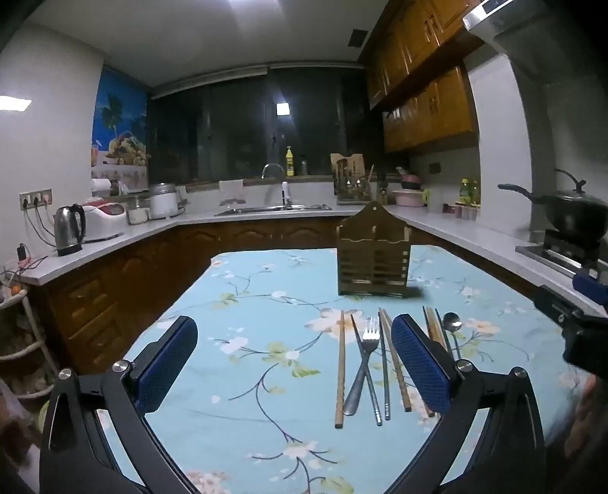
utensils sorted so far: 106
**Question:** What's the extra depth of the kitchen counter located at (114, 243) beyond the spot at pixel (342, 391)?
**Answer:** by 66.9 centimetres

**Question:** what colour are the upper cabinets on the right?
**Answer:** They're an orangey brown wood colour.

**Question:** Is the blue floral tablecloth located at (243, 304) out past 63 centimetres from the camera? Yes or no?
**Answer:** No

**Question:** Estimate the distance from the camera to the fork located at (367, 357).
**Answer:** Roughly 27.7 centimetres.

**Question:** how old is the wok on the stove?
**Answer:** Can't tell its age from the photo.

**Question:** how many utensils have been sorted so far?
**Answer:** 106 utensils have been sorted so far.

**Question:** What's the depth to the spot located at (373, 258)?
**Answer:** 43.0 centimetres, roughly.

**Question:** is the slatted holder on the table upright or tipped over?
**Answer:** upright

